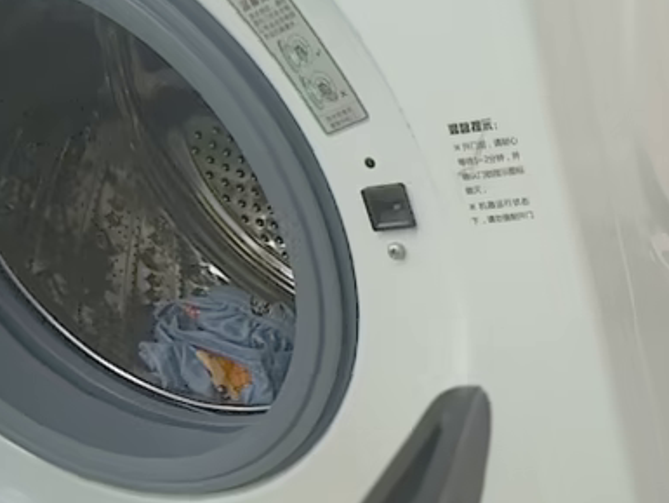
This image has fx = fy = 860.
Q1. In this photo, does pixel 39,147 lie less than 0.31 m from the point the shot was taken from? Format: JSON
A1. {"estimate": false}

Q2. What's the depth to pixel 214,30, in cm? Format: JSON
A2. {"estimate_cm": 44.3}

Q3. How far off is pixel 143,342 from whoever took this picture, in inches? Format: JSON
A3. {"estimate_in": 28.3}

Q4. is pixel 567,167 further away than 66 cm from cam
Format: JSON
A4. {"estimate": false}

